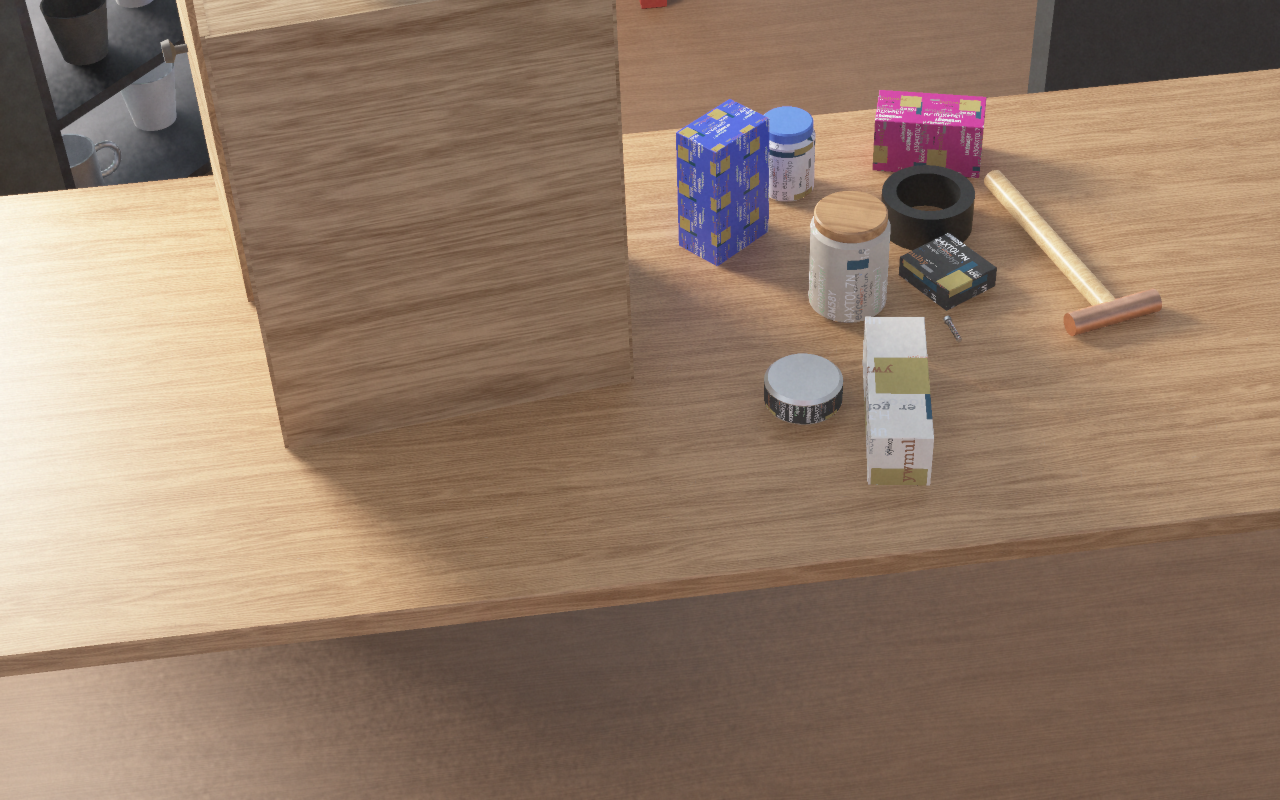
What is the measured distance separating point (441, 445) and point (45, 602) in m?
0.436

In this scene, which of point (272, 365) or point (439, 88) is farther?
point (272, 365)

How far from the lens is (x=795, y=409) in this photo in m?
2.154

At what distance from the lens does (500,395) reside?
219.9cm

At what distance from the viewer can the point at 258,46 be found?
185.1cm

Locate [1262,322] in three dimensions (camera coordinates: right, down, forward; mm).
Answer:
(699, -87, 2272)

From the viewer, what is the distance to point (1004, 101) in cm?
261.9

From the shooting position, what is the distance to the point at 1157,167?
2.500m

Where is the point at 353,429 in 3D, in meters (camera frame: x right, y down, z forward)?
(-0.308, 0.032, 2.176)

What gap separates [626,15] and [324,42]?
8.560 ft

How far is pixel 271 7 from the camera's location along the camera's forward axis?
186.9 cm

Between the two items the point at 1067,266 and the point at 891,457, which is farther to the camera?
the point at 1067,266

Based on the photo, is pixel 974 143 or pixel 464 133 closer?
pixel 464 133

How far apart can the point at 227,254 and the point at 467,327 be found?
0.450 metres

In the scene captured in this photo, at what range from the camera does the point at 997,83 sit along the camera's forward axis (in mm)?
4162

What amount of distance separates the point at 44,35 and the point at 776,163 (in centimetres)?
108.9

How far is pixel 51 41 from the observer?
2807mm
